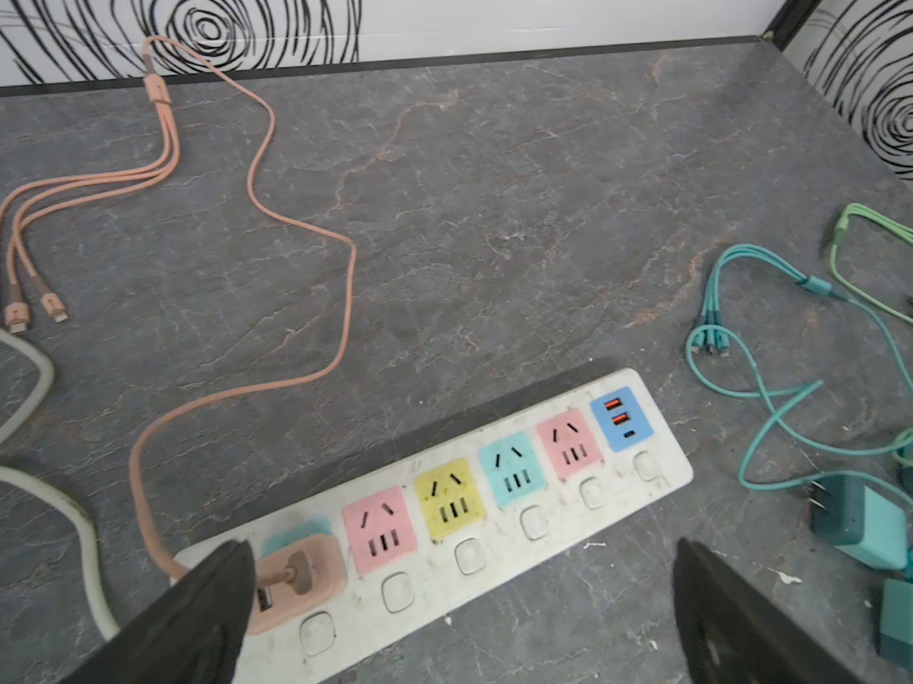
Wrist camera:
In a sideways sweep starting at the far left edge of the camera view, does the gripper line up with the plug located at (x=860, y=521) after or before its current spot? After.
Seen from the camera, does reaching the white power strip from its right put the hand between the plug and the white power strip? Yes.
